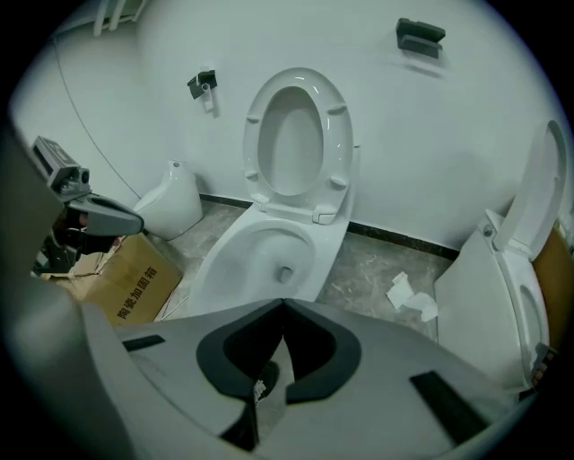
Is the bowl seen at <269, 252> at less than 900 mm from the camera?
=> yes
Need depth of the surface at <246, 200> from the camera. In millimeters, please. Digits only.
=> 1144
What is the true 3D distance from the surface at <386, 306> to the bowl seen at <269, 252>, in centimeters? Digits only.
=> 61.6
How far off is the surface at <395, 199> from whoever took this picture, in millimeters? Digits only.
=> 585
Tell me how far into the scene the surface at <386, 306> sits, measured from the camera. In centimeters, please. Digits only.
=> 50.7
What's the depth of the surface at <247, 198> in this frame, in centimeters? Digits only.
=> 112.0
